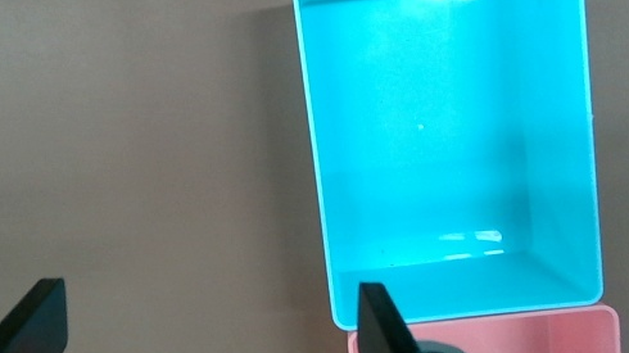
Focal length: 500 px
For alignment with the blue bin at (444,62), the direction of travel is right.
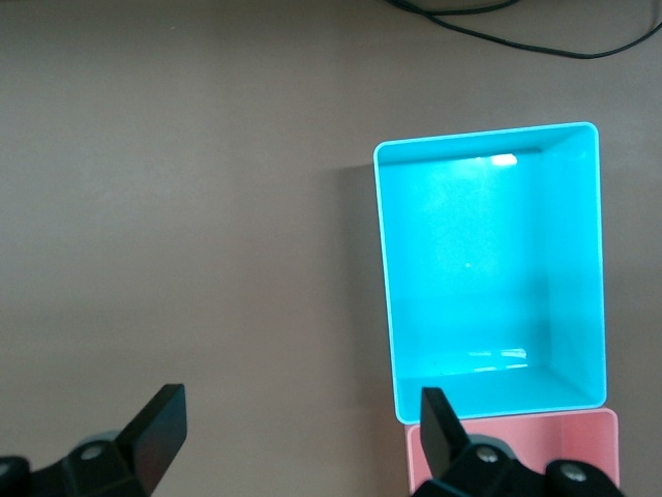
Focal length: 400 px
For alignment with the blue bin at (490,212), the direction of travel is right.
